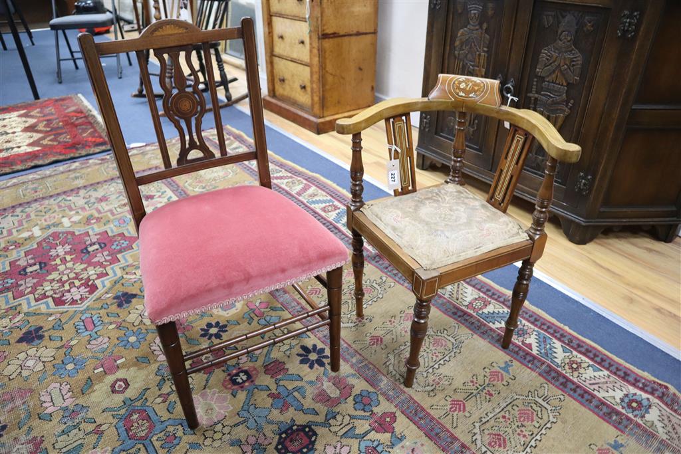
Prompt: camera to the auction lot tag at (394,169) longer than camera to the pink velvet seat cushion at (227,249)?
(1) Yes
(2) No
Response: (1)

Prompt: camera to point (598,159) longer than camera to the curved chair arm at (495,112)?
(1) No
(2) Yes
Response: (2)

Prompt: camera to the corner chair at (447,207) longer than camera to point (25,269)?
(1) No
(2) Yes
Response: (1)

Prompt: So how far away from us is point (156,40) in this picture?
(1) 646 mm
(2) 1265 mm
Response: (2)

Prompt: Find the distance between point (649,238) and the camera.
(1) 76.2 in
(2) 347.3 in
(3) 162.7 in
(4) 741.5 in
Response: (1)

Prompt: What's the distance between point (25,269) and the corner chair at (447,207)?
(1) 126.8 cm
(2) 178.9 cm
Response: (1)

